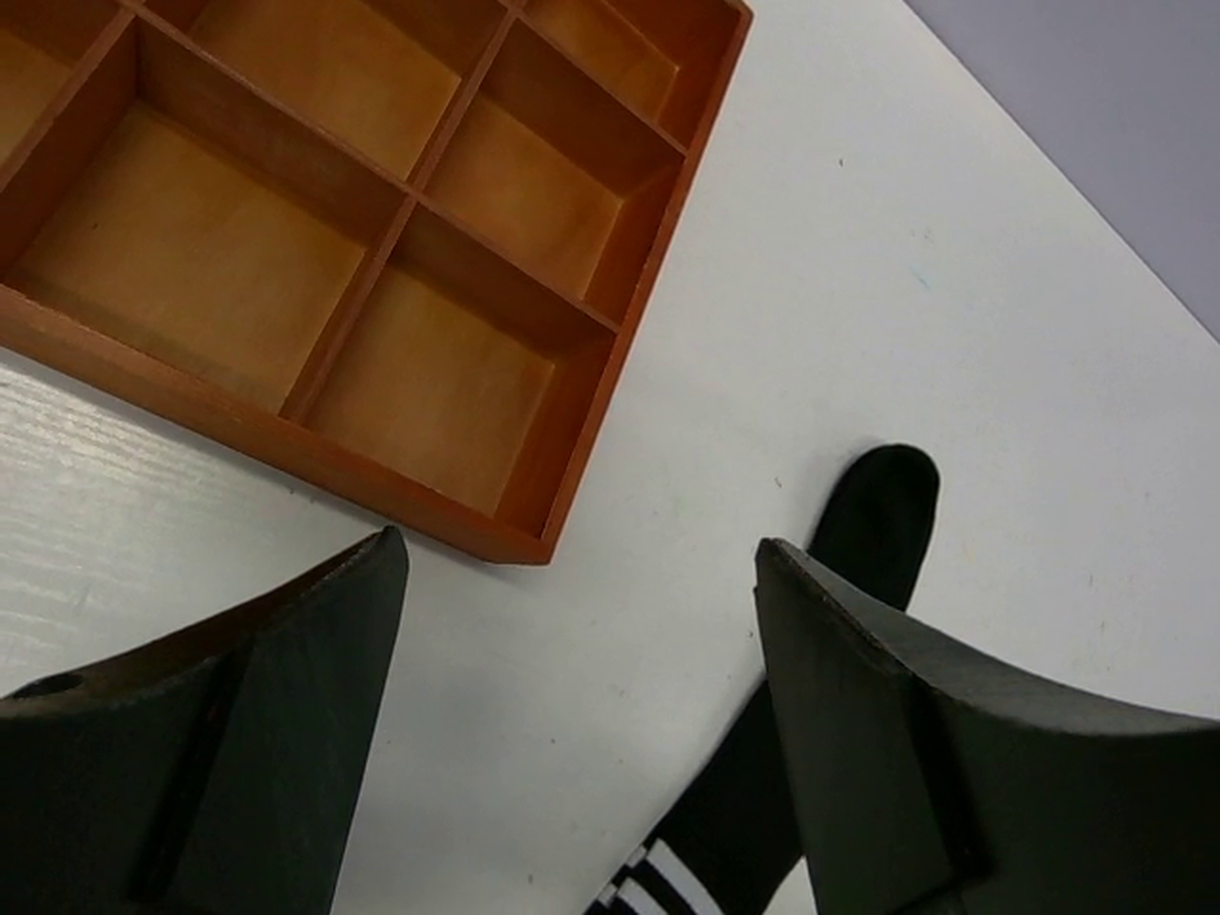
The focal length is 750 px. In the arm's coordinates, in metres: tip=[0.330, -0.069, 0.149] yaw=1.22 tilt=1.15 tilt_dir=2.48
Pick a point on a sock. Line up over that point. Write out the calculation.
Sock: pixel (721, 849)
Where the gripper would land: (371, 564)
Offset right in the picture ≈ 0.160 m
Offset up in the picture ≈ -0.120 m
Picture right, in the arm's axes = (cos(yaw), sin(yaw)) = (cos(1.22), sin(1.22)) = (0.344, 0.939)
Picture up, in the arm's axes = (-sin(yaw), cos(yaw)) = (-0.939, 0.344)
Move = offset right * picture right + offset up * picture up = 0.160 * (0.344, 0.939) + (-0.120) * (-0.939, 0.344) = (0.168, 0.109) m
Target = tip + move = (0.330, -0.069) + (0.168, 0.109) = (0.498, 0.040) m
Length of the move = sqrt(0.168^2 + 0.109^2) = 0.200 m
Lined up before the move (within 0.02 m)? 0.200 >= 0.02, so no
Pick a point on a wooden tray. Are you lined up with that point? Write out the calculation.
Wooden tray: pixel (353, 237)
Where the gripper would land: (371, 564)
Offset right in the picture ≈ -0.017 m
Offset up in the picture ≈ 0.115 m
Picture right, in the arm's axes = (cos(yaw), sin(yaw)) = (cos(1.22), sin(1.22)) = (0.344, 0.939)
Picture up, in the arm's axes = (-sin(yaw), cos(yaw)) = (-0.939, 0.344)
Move = offset right * picture right + offset up * picture up = -0.017 * (0.344, 0.939) + 0.115 * (-0.939, 0.344) = (-0.114, 0.024) m
Target = tip + move = (0.330, -0.069) + (-0.114, 0.024) = (0.216, -0.045) m
Length of the move = sqrt((-0.114)^2 + 0.024^2) = 0.116 m
Lined up (within 0.02 m)? 0.116 >= 0.02, so no
